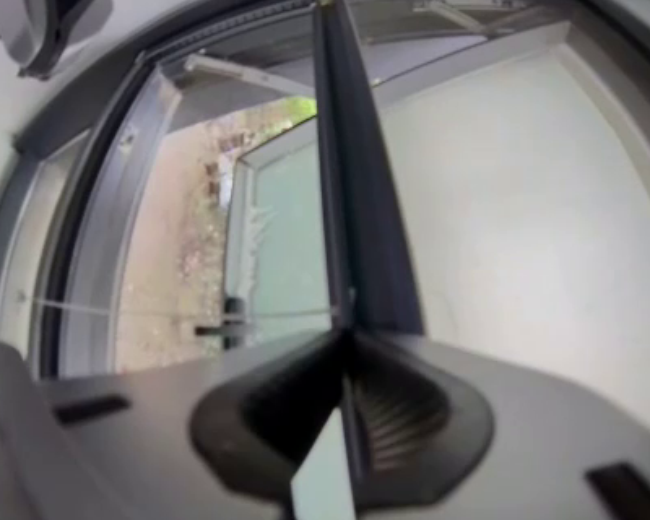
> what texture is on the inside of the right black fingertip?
Ribbed, with parallel ridges
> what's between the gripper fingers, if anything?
Edge of a dark upright frame
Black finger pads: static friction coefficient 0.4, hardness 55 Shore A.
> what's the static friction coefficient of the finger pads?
The finger pads have a static friction coefficient of 0.4.
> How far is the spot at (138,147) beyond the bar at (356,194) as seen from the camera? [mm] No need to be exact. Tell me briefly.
Roughly 192 millimeters.
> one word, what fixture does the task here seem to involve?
Window
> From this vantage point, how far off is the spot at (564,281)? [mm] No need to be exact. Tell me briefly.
About 224 millimeters from the camera.
